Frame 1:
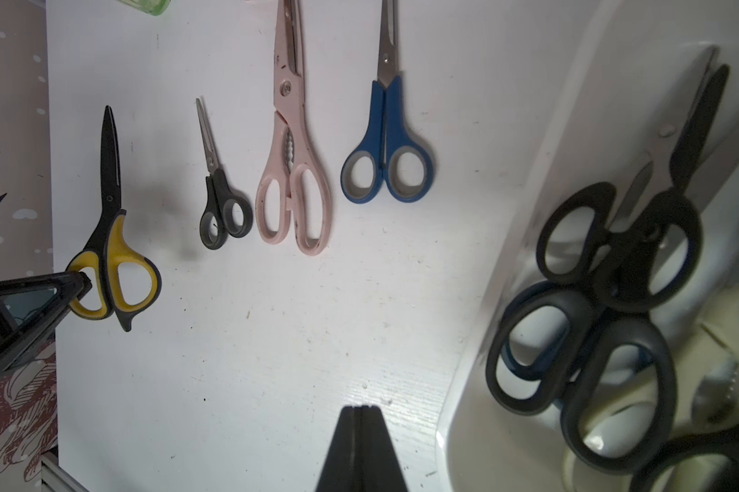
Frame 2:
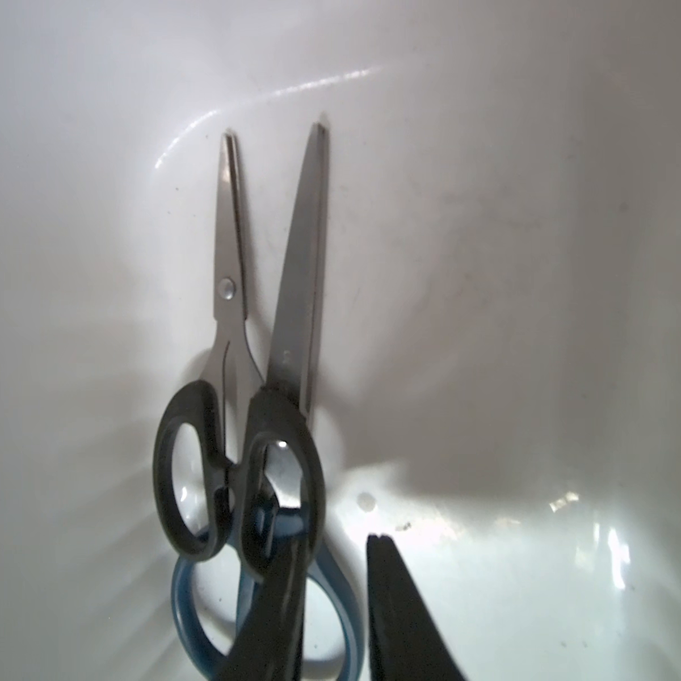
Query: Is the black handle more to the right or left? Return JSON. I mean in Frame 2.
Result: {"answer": "left"}
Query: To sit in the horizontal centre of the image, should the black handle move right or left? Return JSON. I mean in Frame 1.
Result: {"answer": "left"}
